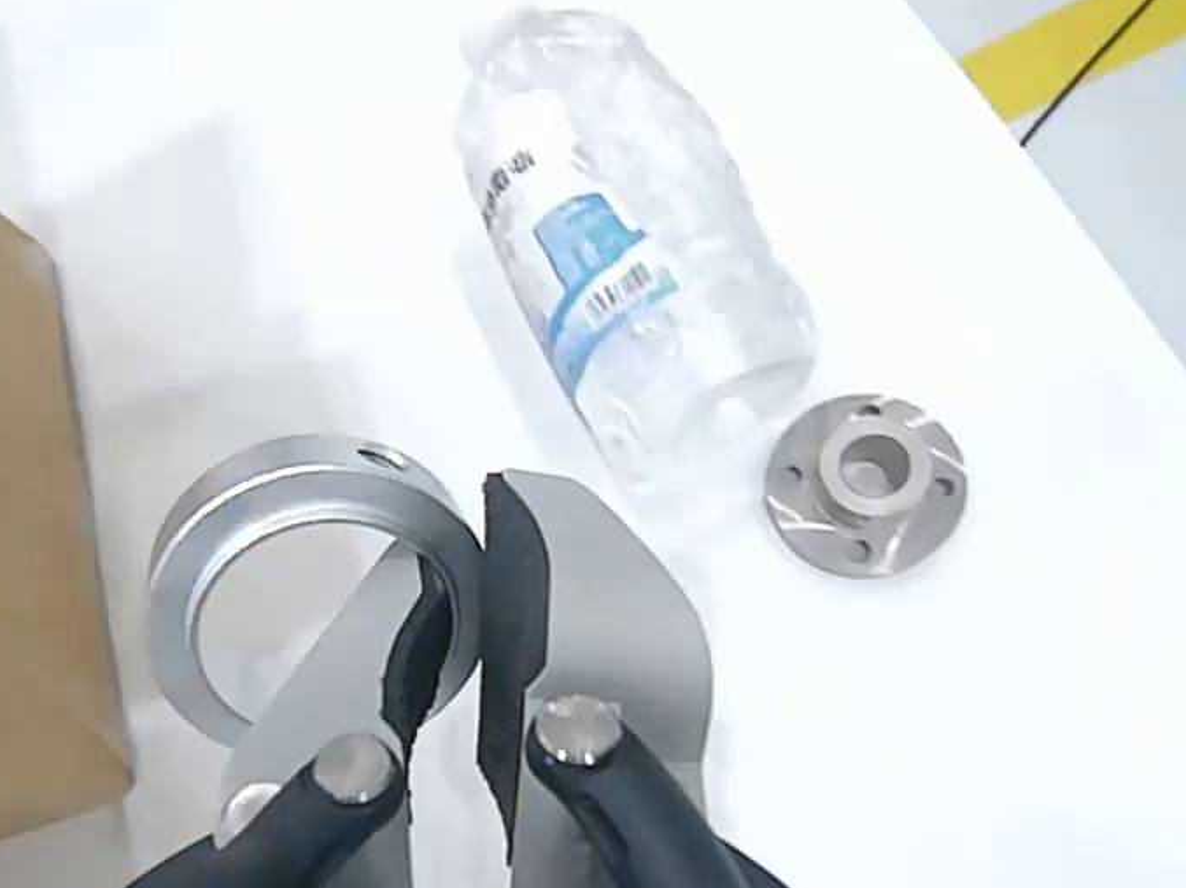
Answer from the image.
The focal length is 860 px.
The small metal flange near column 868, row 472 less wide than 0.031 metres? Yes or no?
no

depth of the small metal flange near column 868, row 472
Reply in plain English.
Close to 0.249 metres.

